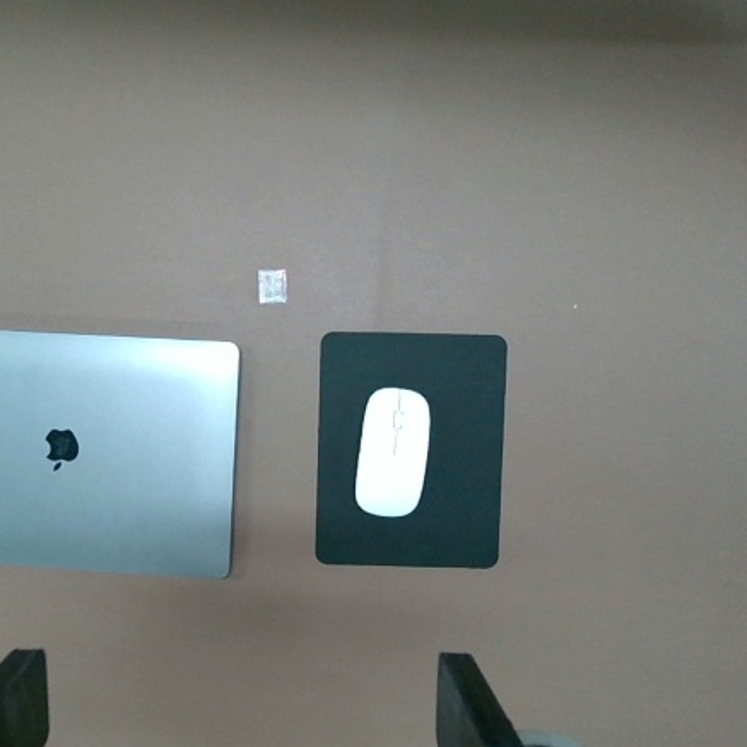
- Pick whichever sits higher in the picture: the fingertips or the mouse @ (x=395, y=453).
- The mouse @ (x=395, y=453).
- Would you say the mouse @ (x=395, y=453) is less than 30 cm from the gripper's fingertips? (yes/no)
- No.
